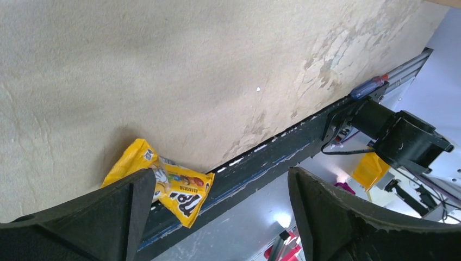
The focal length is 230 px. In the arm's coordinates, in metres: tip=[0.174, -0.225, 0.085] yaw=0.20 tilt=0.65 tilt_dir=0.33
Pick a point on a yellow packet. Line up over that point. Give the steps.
Yellow packet: pixel (183, 185)
Spot straight below the gripper: (167, 110)
Offset right in the picture ≈ -0.010 m (measured in the arm's xy plane; from this camera angle, the point appears right of the landing spot)
Offset up in the picture ≈ -0.064 m
Picture right, in the arm's axes = (cos(yaw), sin(yaw)) = (cos(0.20), sin(0.20)) = (0.980, 0.199)
Picture up, in the arm's axes = (-sin(yaw), cos(yaw)) = (-0.199, 0.980)
Move = offset right × picture right + offset up × picture up = -0.010 × (0.980, 0.199) + (-0.064) × (-0.199, 0.980) = (0.003, -0.065) m
Target = tip + move = (0.174, -0.225) + (0.003, -0.065) = (0.177, -0.290) m
Distance to move = √(0.003² + (-0.065)²) = 0.065 m
Lined up before moving (within 0.02 m)? 0.065 ≥ 0.02, so no
